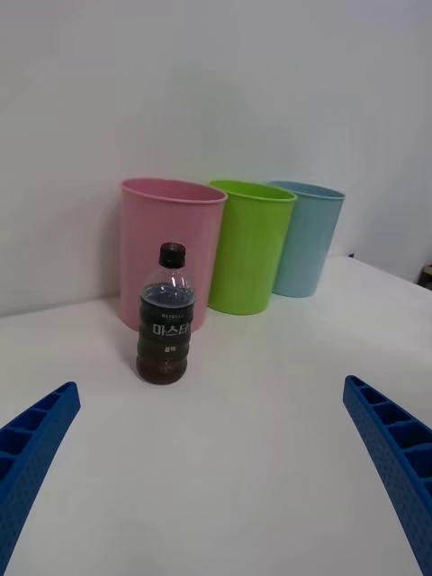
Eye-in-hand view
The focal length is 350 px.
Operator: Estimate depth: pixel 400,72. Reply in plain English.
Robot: Estimated at 882 millimeters.
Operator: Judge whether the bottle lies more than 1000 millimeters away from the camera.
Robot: no
